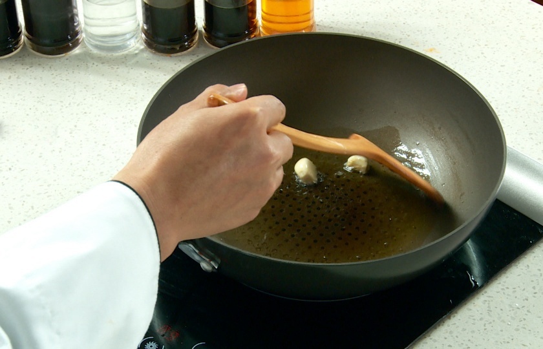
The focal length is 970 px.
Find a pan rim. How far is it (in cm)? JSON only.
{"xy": [467, 220], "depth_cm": 71.5}
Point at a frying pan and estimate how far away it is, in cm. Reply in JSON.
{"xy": [342, 110], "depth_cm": 95.1}
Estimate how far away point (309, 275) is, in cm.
68.4
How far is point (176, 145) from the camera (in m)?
0.662
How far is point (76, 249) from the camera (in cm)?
60.7
